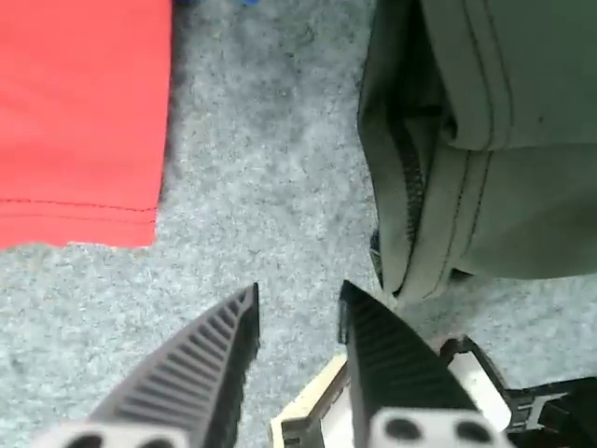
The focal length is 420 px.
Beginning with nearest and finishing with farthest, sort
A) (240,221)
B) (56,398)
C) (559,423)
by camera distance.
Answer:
(240,221)
(56,398)
(559,423)

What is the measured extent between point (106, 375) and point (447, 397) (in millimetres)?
188

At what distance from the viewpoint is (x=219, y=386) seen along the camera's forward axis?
86mm

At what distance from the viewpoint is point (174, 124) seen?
0.515ft

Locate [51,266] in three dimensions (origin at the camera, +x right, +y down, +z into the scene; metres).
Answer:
(-0.105, 0.018, 0.181)

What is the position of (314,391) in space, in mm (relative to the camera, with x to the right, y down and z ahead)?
(11, 97, 244)

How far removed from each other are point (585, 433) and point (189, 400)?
0.263 m

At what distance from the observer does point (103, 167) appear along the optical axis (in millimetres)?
134

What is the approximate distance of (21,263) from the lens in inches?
7.05

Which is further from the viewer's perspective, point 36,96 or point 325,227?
point 325,227

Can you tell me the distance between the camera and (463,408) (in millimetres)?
80

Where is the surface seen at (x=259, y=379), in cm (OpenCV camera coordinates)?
(-2.0, 8.3, 22.6)

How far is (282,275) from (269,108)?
0.077 metres

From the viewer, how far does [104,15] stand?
0.338 ft

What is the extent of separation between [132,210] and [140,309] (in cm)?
6.7

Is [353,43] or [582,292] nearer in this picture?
[353,43]

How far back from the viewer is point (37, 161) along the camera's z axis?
0.127 metres

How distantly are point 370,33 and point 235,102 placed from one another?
0.054 metres

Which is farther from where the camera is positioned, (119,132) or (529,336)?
(529,336)

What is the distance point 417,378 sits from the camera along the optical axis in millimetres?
88

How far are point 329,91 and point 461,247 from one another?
0.093 metres

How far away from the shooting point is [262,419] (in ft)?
0.795

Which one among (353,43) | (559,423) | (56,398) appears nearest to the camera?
(353,43)
